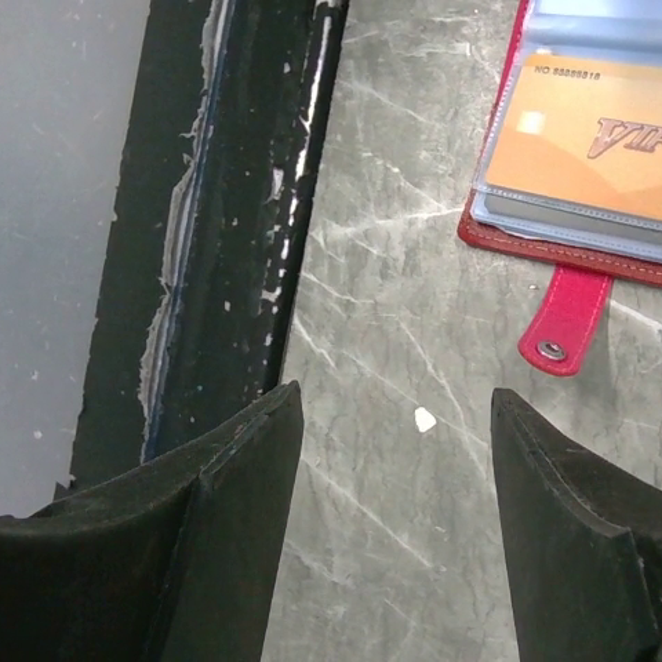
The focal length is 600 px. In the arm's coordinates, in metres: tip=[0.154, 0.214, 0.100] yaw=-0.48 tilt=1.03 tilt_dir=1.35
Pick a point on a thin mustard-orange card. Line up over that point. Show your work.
Thin mustard-orange card: pixel (625, 137)
Spot straight below the gripper: (496, 399)
Gap right in the image ≈ 0.052 m
Gap up in the image ≈ 0.093 m
Image right, in the arm's axes = (cos(yaw), sin(yaw)) = (cos(-0.48), sin(-0.48)) = (0.887, -0.462)
Image up, in the arm's axes = (-sin(yaw), cos(yaw)) = (0.462, 0.887)
Move = gap right · image right + gap up · image up = 0.052 · (0.887, -0.462) + 0.093 · (0.462, 0.887) = (0.089, 0.058) m
Goal = tip + move = (0.154, 0.214) + (0.089, 0.058) = (0.243, 0.272) m
Distance to move = √(0.089² + 0.058²) = 0.106 m
Lined up before moving (within 0.02 m)? 0.106 ≥ 0.02, so no
